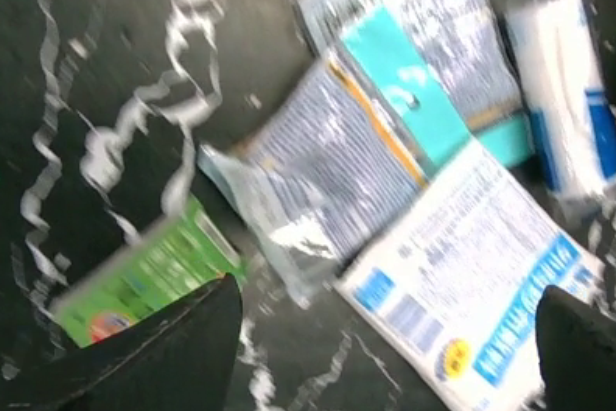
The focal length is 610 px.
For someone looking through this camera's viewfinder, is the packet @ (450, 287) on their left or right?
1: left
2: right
2
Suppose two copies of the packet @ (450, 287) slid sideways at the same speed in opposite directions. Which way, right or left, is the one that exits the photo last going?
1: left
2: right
1
